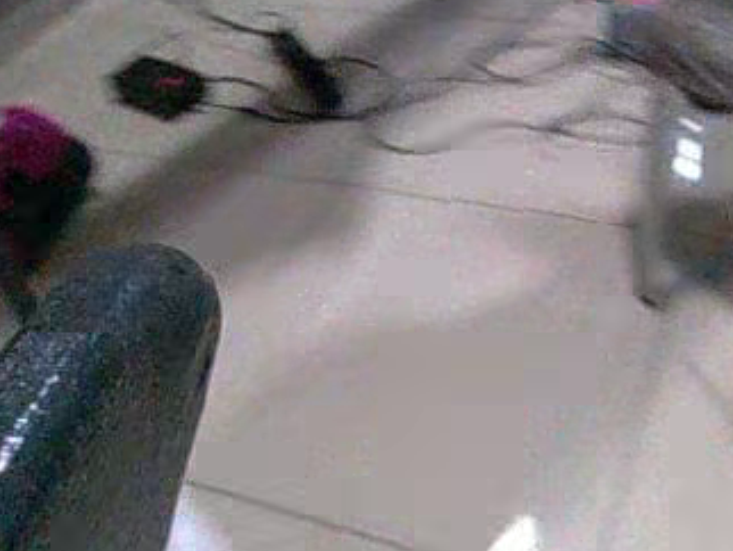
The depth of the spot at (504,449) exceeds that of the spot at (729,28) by 199 mm.
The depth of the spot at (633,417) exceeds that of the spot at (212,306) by 854 mm.
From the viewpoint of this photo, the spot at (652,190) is 932 mm away.
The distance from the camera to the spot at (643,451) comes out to 935 mm.
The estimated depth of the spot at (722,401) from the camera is 950 mm.
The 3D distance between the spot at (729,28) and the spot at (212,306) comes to 778 mm.
